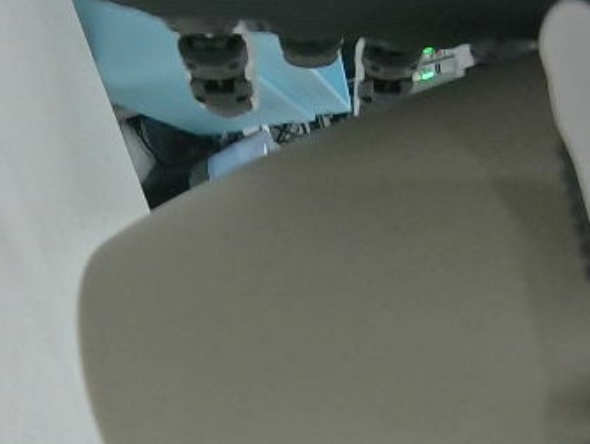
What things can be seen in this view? A large grey-brown rounded object, dark gripper-like parts, a light blue panel, a pale surface on the left, small green lights and some dark clutter.
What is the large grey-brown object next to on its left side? A pale, whitish surface
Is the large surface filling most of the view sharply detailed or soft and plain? It looks soft and plain, with little visible detail.
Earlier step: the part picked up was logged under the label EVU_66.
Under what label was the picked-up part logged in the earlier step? It was logged under the label EVU_66.
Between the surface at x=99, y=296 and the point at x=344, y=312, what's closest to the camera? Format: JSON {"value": "point at x=344, y=312"}
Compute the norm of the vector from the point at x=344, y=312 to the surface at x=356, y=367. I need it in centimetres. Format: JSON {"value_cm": 0.8}
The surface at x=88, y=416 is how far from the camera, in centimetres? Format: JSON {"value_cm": 39.9}
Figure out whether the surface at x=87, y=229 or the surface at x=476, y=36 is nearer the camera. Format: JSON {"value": "surface at x=476, y=36"}
